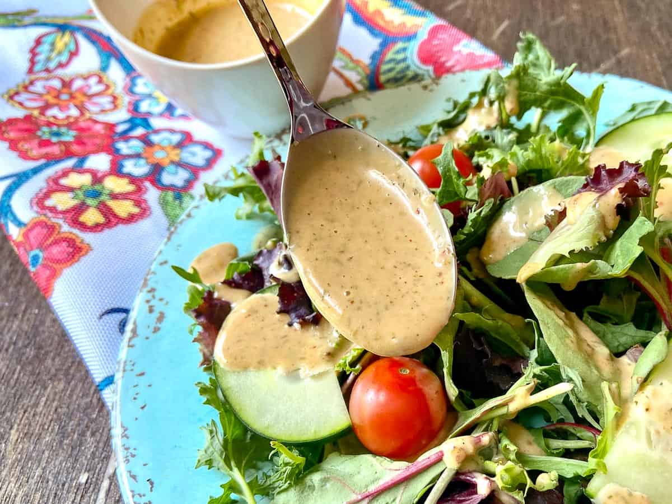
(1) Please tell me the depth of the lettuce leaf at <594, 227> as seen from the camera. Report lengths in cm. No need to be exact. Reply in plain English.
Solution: 25 cm.
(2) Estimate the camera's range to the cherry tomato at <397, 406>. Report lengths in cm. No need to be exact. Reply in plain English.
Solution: Estimated at 25 cm.
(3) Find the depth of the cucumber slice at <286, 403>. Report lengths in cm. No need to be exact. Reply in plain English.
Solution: It's roughly 27 cm from the lens.
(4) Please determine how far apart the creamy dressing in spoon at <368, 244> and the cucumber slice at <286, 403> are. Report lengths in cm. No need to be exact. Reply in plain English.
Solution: It comes to 5 cm.
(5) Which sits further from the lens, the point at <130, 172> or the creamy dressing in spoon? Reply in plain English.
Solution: The point at <130, 172> is further away.
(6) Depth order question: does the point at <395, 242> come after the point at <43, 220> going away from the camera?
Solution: no
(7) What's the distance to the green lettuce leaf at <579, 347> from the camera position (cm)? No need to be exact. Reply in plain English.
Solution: Roughly 25 cm.
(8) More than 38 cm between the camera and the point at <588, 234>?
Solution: no
